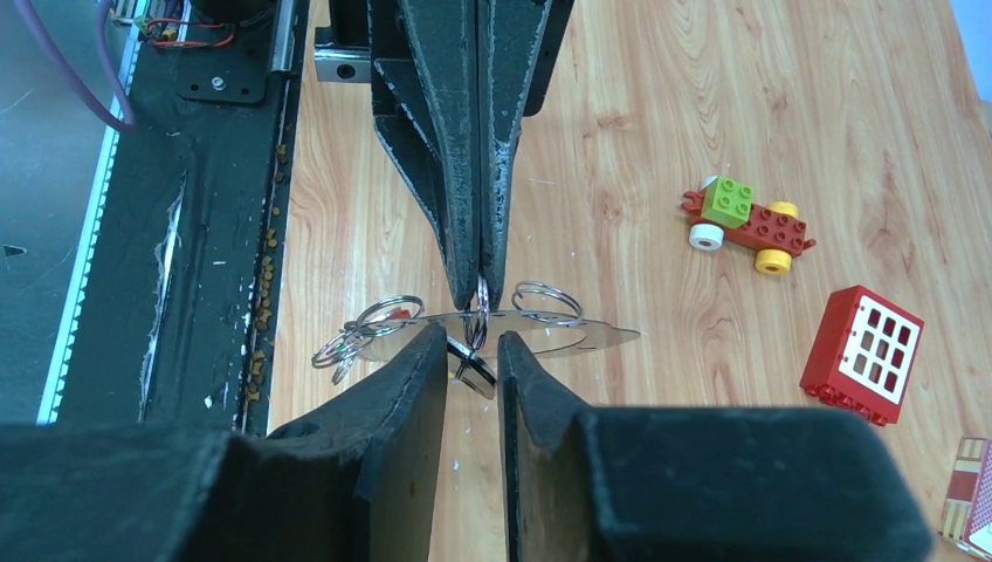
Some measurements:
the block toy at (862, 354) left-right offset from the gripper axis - Right 30.8 centimeters
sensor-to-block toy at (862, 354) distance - 40.5 centimeters
